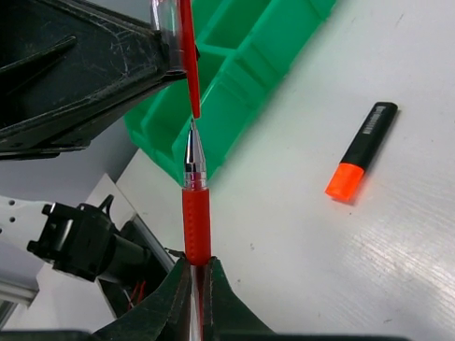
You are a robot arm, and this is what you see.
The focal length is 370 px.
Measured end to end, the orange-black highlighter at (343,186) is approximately 10.6 centimeters.
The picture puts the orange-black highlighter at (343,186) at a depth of 34.2 centimeters.
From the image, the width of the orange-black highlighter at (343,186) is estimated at 2.4 centimeters.
